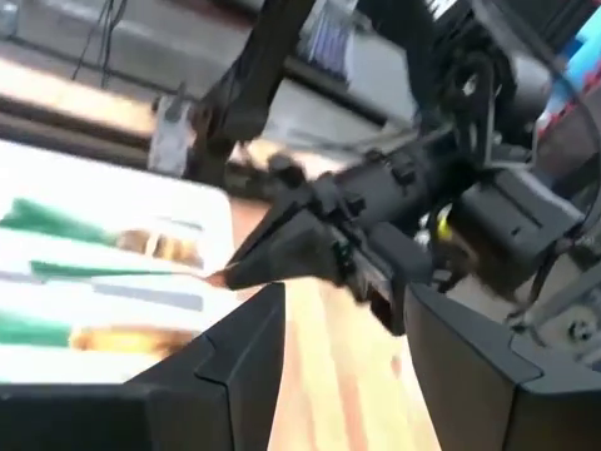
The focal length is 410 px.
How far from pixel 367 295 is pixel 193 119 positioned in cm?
41.8

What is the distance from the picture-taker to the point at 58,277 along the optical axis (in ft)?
1.396

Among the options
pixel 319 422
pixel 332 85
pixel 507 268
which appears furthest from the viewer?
pixel 332 85

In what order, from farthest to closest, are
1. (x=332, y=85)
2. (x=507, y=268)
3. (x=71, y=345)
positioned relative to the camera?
(x=332, y=85) > (x=71, y=345) > (x=507, y=268)

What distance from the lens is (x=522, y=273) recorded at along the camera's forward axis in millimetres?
245

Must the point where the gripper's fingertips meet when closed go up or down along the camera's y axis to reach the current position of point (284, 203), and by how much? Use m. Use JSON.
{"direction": "up", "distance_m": 0.035}

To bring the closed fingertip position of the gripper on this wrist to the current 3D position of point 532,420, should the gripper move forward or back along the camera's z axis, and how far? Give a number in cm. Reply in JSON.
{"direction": "back", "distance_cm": 5.3}

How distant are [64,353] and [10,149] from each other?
24.6 cm

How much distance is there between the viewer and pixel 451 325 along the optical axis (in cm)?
7.8

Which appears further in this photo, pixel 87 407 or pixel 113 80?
pixel 113 80

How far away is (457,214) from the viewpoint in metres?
0.274

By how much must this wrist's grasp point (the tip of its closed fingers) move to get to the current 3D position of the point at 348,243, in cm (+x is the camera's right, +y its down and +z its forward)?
(1.7, -0.9, 14.9)

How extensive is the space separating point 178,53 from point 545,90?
8.243ft

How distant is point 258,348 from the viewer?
0.069m

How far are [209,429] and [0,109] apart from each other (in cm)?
63.3

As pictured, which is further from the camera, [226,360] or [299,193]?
[299,193]

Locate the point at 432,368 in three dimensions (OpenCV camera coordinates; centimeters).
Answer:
(2.9, 3.2, 8.8)

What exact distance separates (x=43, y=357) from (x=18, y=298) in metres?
0.069

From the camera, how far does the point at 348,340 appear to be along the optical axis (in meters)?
0.543

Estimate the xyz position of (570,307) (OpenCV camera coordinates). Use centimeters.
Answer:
(144.0, 43.8, 208.9)

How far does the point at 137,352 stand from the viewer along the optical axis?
15.82 inches

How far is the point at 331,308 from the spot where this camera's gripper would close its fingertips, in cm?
46.9

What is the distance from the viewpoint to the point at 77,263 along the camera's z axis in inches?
17.31

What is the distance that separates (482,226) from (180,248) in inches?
14.06

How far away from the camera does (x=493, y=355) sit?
6.5 cm

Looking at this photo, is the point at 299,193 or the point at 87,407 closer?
the point at 87,407

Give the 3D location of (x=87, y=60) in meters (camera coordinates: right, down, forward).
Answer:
(-1.058, -0.818, 2.048)
